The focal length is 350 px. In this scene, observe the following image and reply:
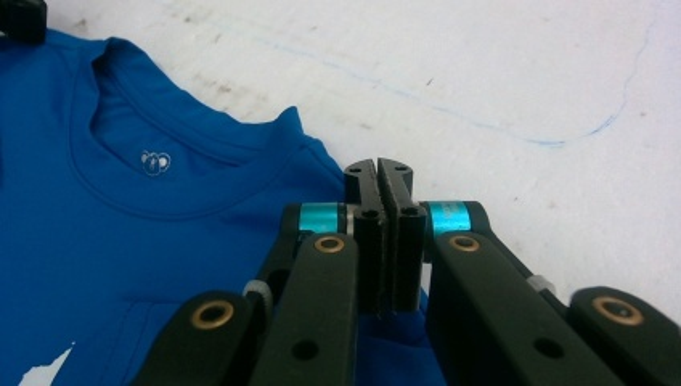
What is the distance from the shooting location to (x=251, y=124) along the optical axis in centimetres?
15.7

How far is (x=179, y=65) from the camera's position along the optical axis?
0.627ft

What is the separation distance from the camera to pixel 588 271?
11.2cm

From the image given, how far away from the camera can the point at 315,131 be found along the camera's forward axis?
0.510ft

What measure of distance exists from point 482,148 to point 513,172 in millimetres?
15

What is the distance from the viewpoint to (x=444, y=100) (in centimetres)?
15.7

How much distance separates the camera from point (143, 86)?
0.178m

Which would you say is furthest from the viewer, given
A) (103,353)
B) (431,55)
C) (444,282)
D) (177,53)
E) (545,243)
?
(177,53)

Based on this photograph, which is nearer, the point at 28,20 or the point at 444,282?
the point at 444,282

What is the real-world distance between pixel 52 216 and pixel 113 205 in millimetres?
25

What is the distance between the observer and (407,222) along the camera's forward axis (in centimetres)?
8.1

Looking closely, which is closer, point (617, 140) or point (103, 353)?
point (103, 353)

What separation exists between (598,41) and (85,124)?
250 millimetres

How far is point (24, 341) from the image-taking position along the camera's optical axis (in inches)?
4.14

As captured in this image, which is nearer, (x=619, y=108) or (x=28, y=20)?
(x=619, y=108)

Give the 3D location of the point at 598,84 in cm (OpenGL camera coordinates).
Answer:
(11.4, 4.7, -15.2)

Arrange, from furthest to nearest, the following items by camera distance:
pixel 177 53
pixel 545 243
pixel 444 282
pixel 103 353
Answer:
pixel 177 53
pixel 545 243
pixel 103 353
pixel 444 282

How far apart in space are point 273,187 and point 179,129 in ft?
0.217

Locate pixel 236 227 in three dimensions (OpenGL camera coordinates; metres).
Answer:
(-0.036, -0.012, -0.121)

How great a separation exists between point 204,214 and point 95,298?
0.042 meters

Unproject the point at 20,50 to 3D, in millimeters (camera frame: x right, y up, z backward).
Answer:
(-183, 81, -199)

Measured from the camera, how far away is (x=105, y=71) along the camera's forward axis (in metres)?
0.186

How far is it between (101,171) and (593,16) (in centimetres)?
24.5
